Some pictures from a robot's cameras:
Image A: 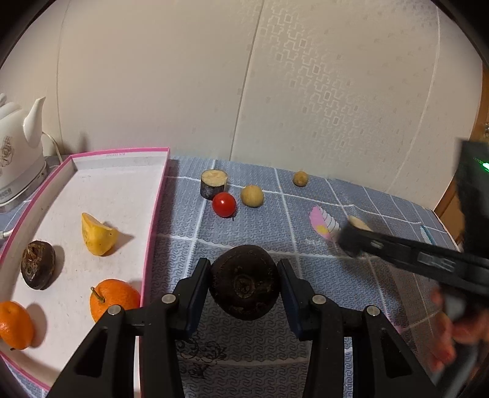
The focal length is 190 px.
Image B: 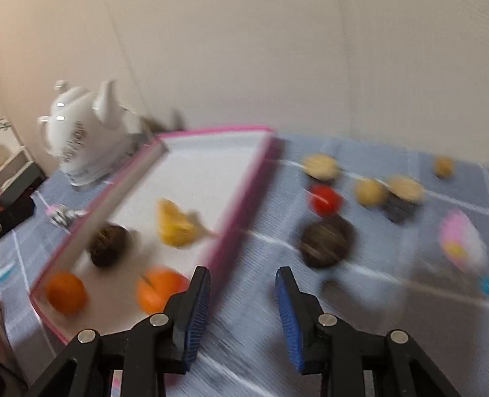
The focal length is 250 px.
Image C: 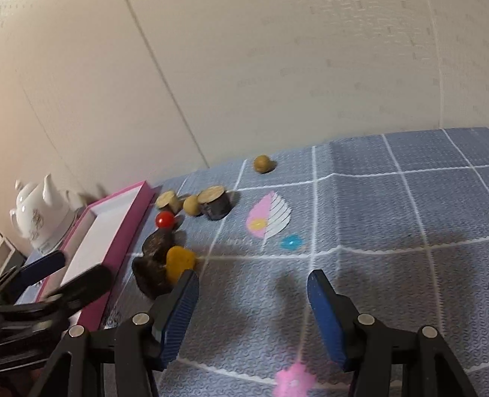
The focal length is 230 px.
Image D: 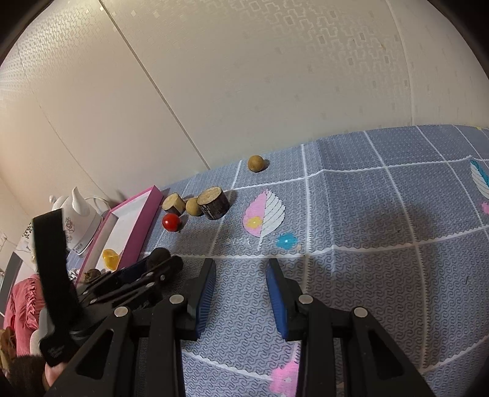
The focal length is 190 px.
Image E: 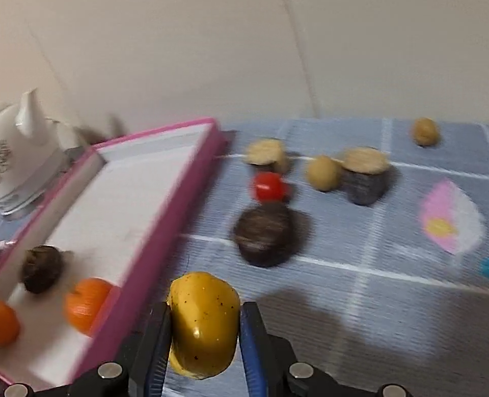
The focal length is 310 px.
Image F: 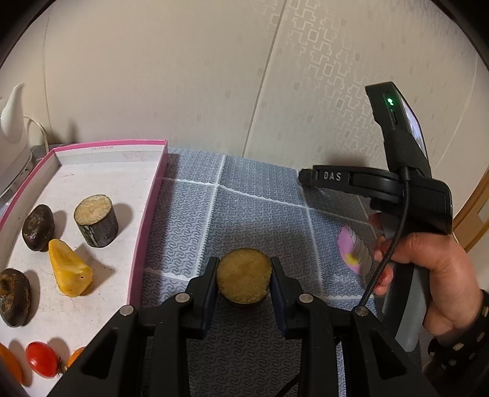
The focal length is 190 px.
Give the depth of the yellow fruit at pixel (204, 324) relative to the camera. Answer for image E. The depth is 4.1 inches.
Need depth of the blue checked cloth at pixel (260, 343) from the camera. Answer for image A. Looks like 4.5 inches.
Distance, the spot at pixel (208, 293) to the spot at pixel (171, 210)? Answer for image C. approx 5.9 inches
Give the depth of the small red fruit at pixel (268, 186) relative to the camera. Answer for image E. 8.8 inches from the camera.
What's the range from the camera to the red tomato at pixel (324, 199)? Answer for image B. About 7.7 inches from the camera.
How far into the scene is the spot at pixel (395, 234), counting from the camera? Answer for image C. About 6.6 inches from the camera.
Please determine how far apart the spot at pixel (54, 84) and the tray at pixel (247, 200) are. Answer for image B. Roughly 33.1 inches in a straight line.
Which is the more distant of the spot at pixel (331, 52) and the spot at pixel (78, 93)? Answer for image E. It would be the spot at pixel (78, 93).
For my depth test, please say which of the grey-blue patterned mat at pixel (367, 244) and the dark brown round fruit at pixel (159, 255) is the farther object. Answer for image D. I'd go with the dark brown round fruit.
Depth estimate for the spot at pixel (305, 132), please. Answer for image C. The depth is 12.6 inches.
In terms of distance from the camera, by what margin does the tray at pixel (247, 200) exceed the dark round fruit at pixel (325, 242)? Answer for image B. 2.9 inches.
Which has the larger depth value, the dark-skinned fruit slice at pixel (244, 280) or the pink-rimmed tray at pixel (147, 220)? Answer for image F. The pink-rimmed tray is deeper.
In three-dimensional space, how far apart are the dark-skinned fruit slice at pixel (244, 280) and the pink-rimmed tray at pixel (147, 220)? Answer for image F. My estimate is 3.3 inches.
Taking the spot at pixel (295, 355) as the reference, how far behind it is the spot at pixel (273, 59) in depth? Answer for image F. I'd say 2.4 inches.
